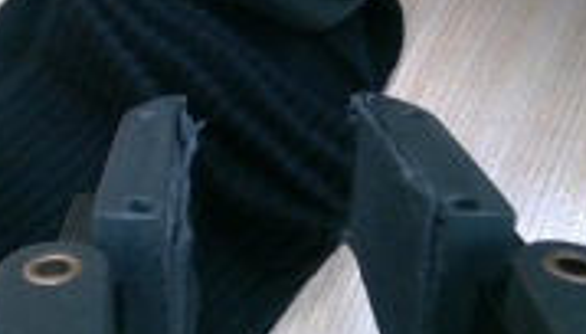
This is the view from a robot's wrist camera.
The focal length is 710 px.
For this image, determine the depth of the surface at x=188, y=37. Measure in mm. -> 129 mm
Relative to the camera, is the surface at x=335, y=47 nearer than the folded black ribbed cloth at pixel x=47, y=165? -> no
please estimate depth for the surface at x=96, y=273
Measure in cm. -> 6.8 cm
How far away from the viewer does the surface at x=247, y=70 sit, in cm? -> 12.8 cm
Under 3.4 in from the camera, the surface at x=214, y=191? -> no
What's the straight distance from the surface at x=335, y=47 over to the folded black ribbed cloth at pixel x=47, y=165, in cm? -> 6.6 cm
